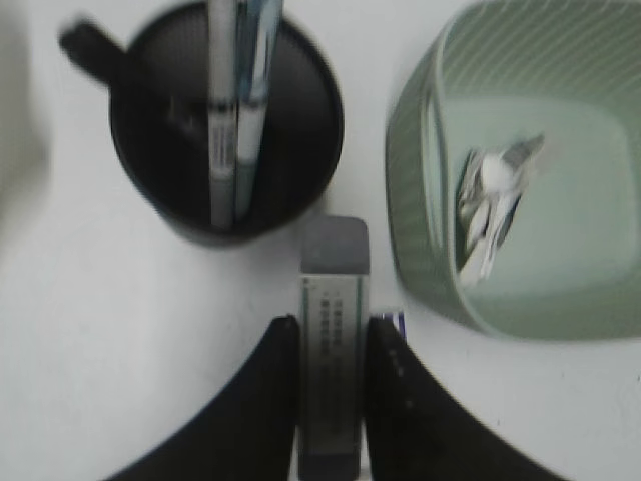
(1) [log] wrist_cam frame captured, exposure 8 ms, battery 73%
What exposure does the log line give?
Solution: 8 ms
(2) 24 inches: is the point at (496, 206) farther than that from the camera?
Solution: no
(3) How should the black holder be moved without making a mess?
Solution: Keep it upright so nothing spills.
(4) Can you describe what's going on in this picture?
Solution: Dark gripper fingers hold a slim object with dark ends and a grey middle above a white surface. Behind it are a round black holder with pen-like items in it and a pale green bin with some crumpled-looking scraps inside. The picture is rather blurry.
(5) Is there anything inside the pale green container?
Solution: Yes, there are some whitish and grey scraps in it.
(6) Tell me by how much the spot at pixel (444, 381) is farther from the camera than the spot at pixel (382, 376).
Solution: approximately 8.2 inches
